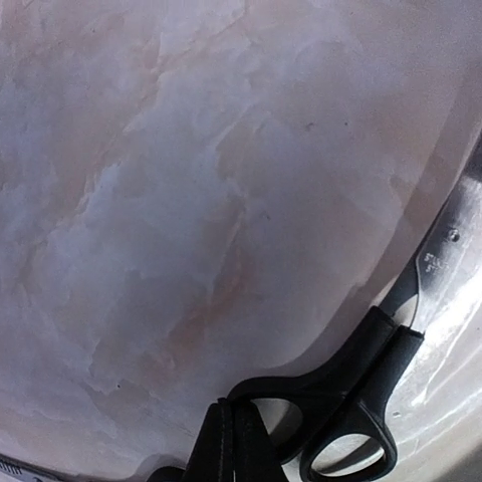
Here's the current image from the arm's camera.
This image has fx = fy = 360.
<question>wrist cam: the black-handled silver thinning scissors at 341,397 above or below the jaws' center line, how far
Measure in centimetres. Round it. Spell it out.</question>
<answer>One centimetre up.</answer>
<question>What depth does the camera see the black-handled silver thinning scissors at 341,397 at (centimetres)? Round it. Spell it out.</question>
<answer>Nine centimetres.</answer>
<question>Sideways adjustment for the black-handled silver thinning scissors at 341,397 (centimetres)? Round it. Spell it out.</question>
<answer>Three centimetres right.</answer>
